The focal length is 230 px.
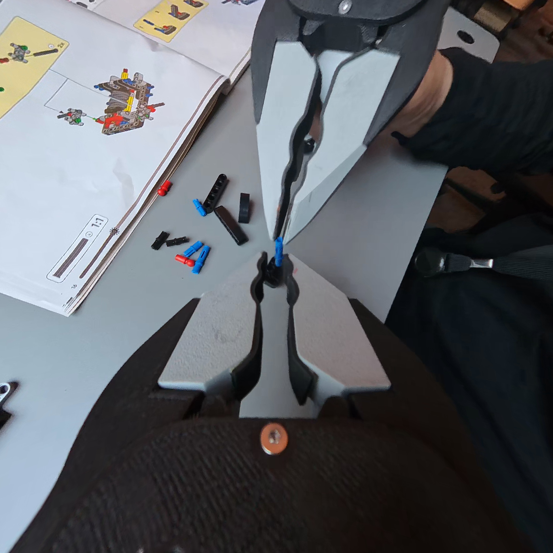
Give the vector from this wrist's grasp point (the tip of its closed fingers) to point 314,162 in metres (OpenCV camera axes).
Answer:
(0.020, -0.044, -0.032)

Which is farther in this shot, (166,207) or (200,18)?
(200,18)

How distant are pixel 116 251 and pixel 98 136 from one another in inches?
4.07

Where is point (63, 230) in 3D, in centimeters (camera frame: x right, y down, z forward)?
(-15.5, -3.4, 16.9)

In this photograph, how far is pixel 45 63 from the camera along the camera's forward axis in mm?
202

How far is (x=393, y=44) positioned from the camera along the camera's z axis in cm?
10.8

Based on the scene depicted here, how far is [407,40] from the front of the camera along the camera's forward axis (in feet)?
0.349

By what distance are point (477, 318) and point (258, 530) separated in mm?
240

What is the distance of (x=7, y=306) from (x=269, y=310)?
171 mm

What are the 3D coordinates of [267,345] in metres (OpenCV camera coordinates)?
(-0.007, 0.052, 0.177)

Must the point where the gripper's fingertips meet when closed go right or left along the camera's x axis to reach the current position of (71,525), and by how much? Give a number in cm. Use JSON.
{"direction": "left", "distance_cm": 3.4}

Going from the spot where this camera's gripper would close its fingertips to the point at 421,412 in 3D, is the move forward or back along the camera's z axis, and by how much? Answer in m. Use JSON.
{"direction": "back", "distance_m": 0.094}

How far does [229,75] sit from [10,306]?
28.6cm

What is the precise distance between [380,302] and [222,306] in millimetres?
166

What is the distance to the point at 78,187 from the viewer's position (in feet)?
0.589

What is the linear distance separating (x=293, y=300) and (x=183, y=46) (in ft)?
1.035

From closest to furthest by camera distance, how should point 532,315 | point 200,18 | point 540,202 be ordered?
point 532,315
point 200,18
point 540,202

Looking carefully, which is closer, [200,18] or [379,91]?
[379,91]

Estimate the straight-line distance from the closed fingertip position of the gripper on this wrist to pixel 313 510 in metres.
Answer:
0.125

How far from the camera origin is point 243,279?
106mm

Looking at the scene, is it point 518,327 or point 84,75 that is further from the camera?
point 84,75

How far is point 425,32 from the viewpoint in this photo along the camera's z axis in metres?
0.105

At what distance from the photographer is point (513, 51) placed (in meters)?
1.998

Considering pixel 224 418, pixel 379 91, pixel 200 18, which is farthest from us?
pixel 200 18

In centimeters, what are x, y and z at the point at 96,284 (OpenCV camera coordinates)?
(-12.8, 0.6, 16.5)

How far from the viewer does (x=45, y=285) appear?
6.13 inches

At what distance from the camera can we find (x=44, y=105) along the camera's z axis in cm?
19.4
